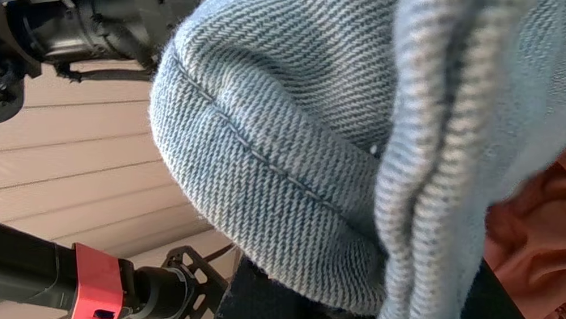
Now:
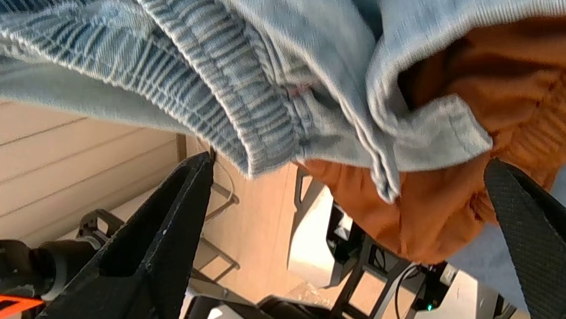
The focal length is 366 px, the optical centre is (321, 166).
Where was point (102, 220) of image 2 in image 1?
[188, 256]
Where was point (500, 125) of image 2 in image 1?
out of view
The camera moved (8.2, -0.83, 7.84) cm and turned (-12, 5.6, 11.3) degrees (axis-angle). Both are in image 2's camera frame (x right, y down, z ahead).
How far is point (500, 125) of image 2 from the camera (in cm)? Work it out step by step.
In image 1: out of view, so can't triangulate
Estimated depth ≈ 24.2 cm
